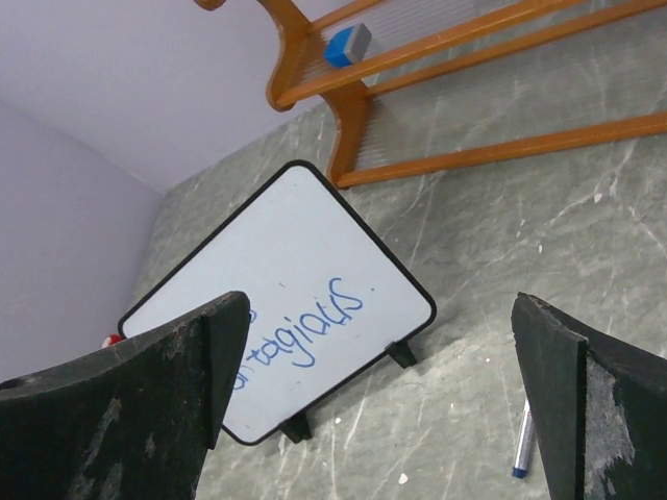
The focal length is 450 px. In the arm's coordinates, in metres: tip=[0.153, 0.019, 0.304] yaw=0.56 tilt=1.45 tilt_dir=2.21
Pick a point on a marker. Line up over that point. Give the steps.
Marker: pixel (523, 463)
Spot straight below the gripper: (592, 435)
Error right in the image ≈ -0.058 m
Error up in the image ≈ -0.017 m
Image right, in the arm's axes = (cos(yaw), sin(yaw)) = (cos(0.56), sin(0.56)) = (0.847, 0.531)
Image up, in the arm's axes = (-sin(yaw), cos(yaw)) = (-0.531, 0.847)
Move = error right · image right + error up · image up = -0.058 · (0.847, 0.531) + (-0.017) · (-0.531, 0.847) = (-0.040, -0.045) m
Target = tip + move = (0.153, 0.019) + (-0.040, -0.045) = (0.113, -0.026) m
Distance to move = √((-0.040)² + (-0.045)²) = 0.060 m
Lined up before the move (within 0.02 m)? 0.060 ≥ 0.02, so no
